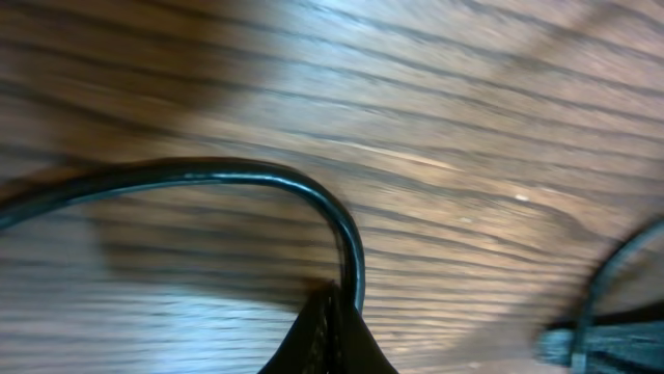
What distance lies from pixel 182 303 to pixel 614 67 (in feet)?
0.41

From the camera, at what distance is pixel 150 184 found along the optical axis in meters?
0.07

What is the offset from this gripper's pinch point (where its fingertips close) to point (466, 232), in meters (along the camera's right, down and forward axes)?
(0.041, -0.020, 0.006)

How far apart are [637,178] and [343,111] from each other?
11.4cm

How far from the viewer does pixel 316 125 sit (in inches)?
2.77

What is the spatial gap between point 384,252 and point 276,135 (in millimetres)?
47

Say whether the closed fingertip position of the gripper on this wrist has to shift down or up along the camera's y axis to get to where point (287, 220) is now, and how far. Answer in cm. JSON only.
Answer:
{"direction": "up", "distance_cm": 2.6}

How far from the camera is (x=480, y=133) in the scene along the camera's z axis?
85 millimetres

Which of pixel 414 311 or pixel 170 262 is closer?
pixel 170 262

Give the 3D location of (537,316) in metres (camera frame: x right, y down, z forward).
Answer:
(0.088, 0.055, 0.143)

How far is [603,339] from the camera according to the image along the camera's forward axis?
5.68 inches

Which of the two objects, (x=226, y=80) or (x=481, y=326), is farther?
(x=481, y=326)

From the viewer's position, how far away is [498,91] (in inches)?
3.17

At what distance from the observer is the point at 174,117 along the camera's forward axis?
6.1 centimetres

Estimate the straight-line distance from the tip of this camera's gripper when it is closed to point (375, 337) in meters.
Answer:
0.03

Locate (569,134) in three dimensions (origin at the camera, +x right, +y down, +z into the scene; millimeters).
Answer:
(67, -15, 95)

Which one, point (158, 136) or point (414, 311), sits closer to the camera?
point (158, 136)

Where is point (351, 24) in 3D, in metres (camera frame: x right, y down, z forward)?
(0.003, -0.030, 0.063)

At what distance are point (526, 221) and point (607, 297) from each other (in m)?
0.09

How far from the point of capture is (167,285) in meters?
0.08

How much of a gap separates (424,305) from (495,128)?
0.205ft

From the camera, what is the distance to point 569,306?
0.487 feet

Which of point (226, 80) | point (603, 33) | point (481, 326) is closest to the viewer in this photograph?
point (226, 80)

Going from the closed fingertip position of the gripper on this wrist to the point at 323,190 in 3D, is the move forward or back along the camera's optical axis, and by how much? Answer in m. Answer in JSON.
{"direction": "back", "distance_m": 0.017}

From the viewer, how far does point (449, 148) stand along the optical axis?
0.08 metres

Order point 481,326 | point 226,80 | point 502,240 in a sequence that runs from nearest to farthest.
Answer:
point 226,80
point 502,240
point 481,326
